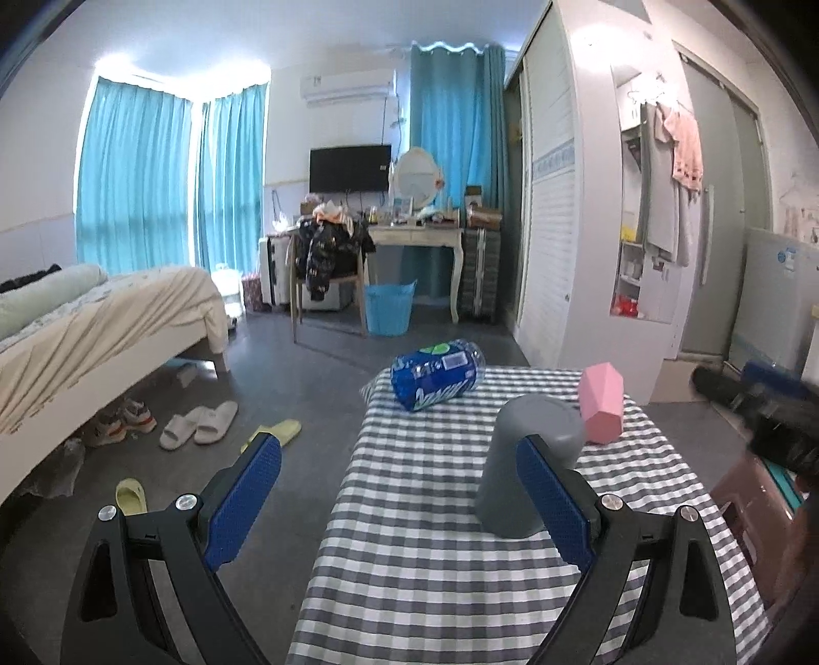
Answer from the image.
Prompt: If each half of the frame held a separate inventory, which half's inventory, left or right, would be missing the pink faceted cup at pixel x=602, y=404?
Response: Left.

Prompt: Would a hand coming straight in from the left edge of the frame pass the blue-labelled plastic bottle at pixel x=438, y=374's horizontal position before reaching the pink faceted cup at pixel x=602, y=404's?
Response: Yes.

